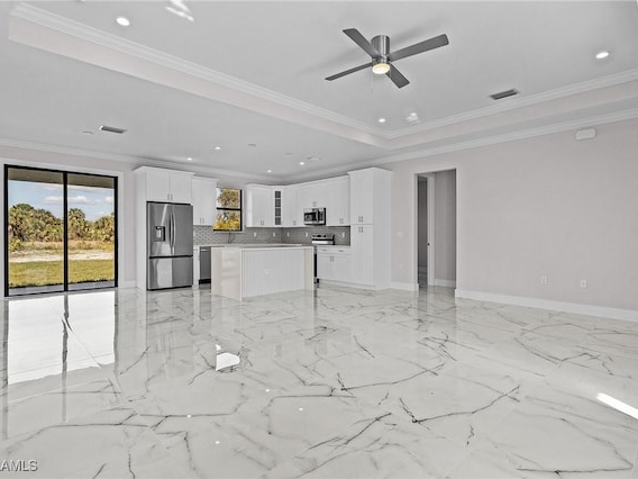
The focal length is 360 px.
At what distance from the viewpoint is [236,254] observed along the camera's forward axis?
20.0ft

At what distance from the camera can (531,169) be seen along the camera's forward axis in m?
5.43

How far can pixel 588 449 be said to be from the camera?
1858 mm

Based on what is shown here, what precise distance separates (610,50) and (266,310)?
4.84 meters

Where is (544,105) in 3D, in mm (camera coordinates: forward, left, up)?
(4758, -2969, 1770)

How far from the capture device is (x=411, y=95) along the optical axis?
182 inches

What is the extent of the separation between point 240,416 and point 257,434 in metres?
0.23

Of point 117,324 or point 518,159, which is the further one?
point 518,159

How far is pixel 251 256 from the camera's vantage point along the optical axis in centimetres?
615

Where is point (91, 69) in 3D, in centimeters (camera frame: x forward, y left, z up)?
(344, 217, 162)

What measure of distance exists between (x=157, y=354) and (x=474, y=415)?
8.62 feet

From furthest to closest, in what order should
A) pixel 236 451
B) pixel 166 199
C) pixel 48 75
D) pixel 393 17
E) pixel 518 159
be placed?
pixel 166 199
pixel 518 159
pixel 48 75
pixel 393 17
pixel 236 451

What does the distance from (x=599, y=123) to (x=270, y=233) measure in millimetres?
7281

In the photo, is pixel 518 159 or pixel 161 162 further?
pixel 161 162

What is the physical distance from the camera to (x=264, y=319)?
457 cm

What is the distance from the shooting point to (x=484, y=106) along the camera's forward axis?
5043 mm

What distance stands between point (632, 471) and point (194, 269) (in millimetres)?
7561

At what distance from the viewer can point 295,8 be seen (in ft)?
9.52

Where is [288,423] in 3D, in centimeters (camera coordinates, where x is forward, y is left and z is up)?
(209, 18, -106)

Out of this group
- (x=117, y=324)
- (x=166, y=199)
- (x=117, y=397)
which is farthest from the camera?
(x=166, y=199)

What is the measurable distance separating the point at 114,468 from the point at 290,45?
3.47 metres

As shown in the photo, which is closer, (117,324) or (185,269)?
(117,324)

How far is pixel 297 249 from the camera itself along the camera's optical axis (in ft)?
22.7
